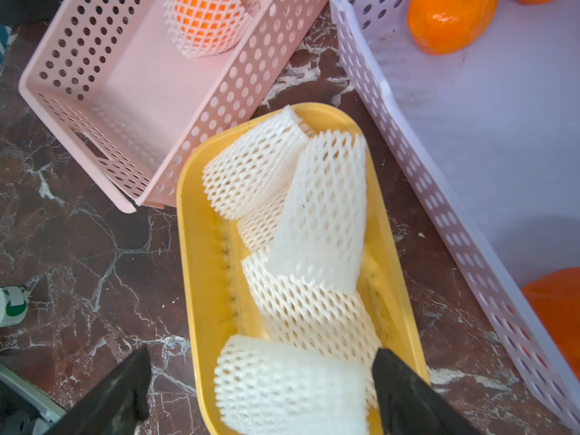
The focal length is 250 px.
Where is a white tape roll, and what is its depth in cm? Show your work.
Location: (3, 306)
Opposite edges: (4, 287), (6, 326)
Apparent size = sqrt((6 - 4)^2 + (326 - 287)^2) = 39 px
True size: about 5.2 cm
Distance from the camera = focal length * true size / apparent size = 250 * 5.2 / 39 = 33.3 cm
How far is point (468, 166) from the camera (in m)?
0.211
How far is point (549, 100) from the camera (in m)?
0.198
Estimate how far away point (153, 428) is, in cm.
28.2
